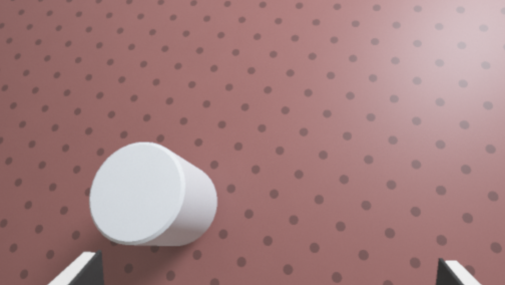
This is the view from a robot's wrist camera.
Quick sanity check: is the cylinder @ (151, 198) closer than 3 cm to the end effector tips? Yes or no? No
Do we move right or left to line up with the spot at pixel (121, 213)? Left, judging by the image.
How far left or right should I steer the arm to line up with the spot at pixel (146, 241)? About 2.1 in left, I think.
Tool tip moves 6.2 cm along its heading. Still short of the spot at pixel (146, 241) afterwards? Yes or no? No
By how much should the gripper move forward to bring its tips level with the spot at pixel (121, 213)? That'd be 2.0 in.
